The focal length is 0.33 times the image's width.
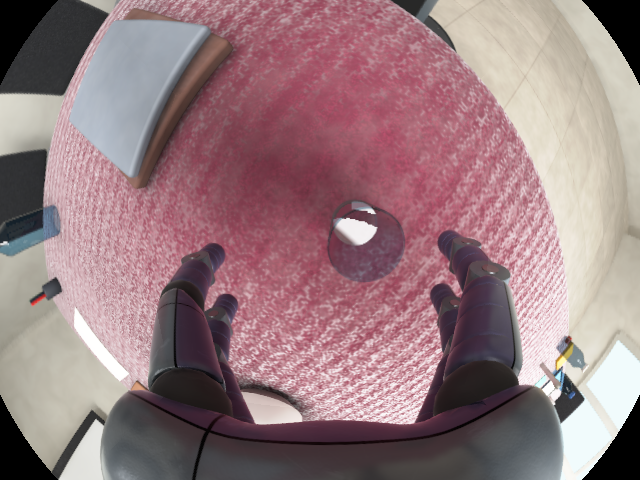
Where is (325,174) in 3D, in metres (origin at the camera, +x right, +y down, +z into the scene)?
(0.007, -0.081, 0.256)

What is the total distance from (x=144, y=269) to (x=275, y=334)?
0.931ft

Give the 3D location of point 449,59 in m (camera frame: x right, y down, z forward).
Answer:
(0.188, -0.262, 0.191)

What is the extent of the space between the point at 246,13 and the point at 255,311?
480 millimetres

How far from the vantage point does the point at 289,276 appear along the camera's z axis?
0.301m

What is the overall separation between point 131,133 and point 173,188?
11.2cm

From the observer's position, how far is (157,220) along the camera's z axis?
28.2cm

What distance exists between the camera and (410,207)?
26.4 cm

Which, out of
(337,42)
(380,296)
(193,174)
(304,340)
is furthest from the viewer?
(304,340)

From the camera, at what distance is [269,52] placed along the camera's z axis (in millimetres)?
204

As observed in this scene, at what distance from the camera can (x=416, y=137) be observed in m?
0.235

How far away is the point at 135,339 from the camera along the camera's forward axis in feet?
1.281

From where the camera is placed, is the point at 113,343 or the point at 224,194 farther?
the point at 113,343

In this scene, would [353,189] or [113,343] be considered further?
[113,343]

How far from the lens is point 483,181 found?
24.5cm

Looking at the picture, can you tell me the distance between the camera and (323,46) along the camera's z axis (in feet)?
0.658

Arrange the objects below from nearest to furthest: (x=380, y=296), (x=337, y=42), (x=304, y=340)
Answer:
(x=337, y=42) → (x=380, y=296) → (x=304, y=340)

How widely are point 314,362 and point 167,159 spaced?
0.428 metres

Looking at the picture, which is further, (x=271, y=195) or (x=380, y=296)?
(x=380, y=296)

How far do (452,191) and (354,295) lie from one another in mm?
207

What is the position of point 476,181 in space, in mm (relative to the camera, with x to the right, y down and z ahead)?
(228, -85, 246)

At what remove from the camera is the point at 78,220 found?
291 mm

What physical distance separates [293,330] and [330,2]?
1.717ft
